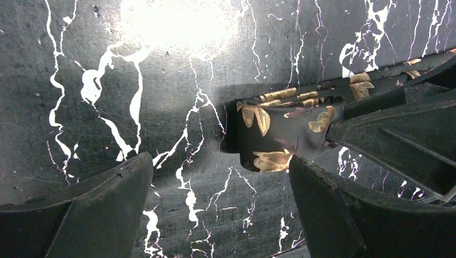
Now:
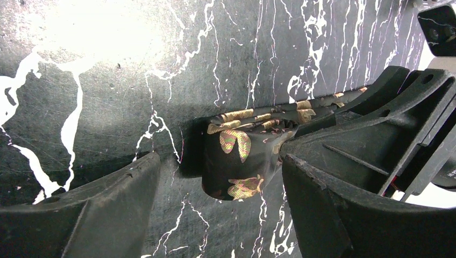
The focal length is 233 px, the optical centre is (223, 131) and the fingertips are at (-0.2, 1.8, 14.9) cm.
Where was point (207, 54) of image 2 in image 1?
[245, 33]
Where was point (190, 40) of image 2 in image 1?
[227, 22]
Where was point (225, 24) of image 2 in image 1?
[262, 2]
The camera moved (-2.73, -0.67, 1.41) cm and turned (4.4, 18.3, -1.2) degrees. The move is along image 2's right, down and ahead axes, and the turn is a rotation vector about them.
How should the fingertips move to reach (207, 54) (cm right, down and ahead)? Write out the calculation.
Match in image 1: (245, 33)
Lens distortion: small
With the camera's turn undone = (245, 33) rotated by (-4.4, -18.3, 1.2) degrees = (172, 52)
Disparity in x = 172 - 207 = -35 px
Pixels from centre = 172 - 223 = -51 px
Depth = (focal length · move right - pixels from centre · move ahead) / disparity = (233 · (-2.73) - (-51) · 1.41) / (-35) = (-636.09 - (-71.91)) / (-35) = -564.18 / (-35) = 16.1 cm
Right of the camera = (x - centre x) · depth / focal length = (207 - 223) · 16.1 / 233 = -1.1 cm
Down from the camera = (y - centre y) · depth / focal length = (54 - 131) · 16.1 / 233 = -5.3 cm
Offset = (right, down, depth) - fingertips = (-1.1, -5.3, 16.1) - (-0.2, 1.8, 14.9) = (-0.9, -7.1, 1.2) cm
Would the fingertips close on that exact spot? no
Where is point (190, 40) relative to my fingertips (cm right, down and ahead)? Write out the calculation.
Match in image 1: (227, 22)
Lens distortion: small
With the camera's turn undone = (227, 22) rotated by (-4.4, -18.3, 1.2) degrees = (154, 38)
Disparity in x = 154 - 190 = -36 px
Pixels from centre = 154 - 223 = -69 px
Depth = (focal length · move right - pixels from centre · move ahead) / disparity = (233 · (-2.73) - (-69) · 1.41) / (-36) = (-636.09 - (-97.29)) / (-36) = -538.8 / (-36) = 15.0 cm
Right of the camera = (x - centre x) · depth / focal length = (190 - 223) · 15.0 / 233 = -2.1 cm
Down from the camera = (y - centre y) · depth / focal length = (40 - 131) · 15.0 / 233 = -5.9 cm
Offset = (right, down, depth) - fingertips = (-2.1, -5.9, 15.0) - (-0.2, 1.8, 14.9) = (-1.9, -7.7, 0.1) cm
Would the fingertips close on that exact spot? no
